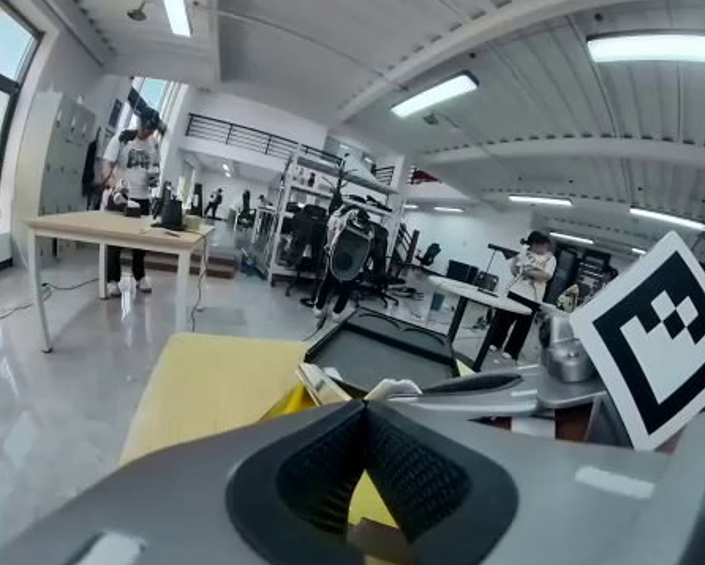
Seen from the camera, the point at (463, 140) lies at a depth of 1068 cm.
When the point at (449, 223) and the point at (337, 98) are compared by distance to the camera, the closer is the point at (337, 98).
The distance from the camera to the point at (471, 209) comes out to 1593 cm.
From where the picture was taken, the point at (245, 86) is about 881 cm away.
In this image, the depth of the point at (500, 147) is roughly 978 cm.
